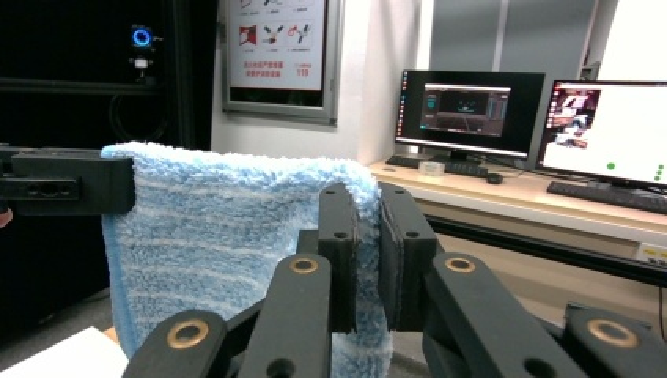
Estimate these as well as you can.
The spot at pixel (453, 178) has a depth from the camera of 1.4 m.
A string stretched from the spot at pixel (545, 145) to the spot at pixel (573, 136) would measure 0.1 m.
The segment joining the spot at pixel (453, 178) and the spot at pixel (493, 27) has a length of 0.8 m.
